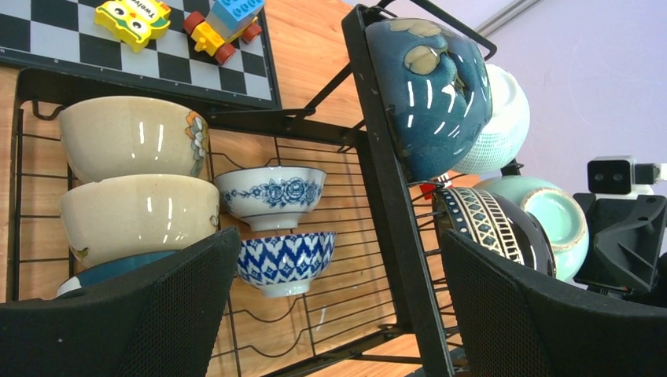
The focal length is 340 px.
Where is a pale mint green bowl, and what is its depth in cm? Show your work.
Pixel: (540, 198)
Opposite edges: (509, 176), (584, 259)
Span in the image = sqrt((584 - 509)^2 + (259 - 176)^2) = 112 px
Physical span ≈ 9.0 cm
Depth = focal length * physical span / span in the image = 340 * 9.0 / 112 = 27.3 cm
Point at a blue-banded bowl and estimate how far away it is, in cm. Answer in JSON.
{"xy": [283, 261], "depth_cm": 30.5}
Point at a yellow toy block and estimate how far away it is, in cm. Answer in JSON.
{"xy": [135, 19], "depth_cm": 36.1}
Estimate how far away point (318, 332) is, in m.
0.421
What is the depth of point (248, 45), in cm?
47.7
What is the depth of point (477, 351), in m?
0.107
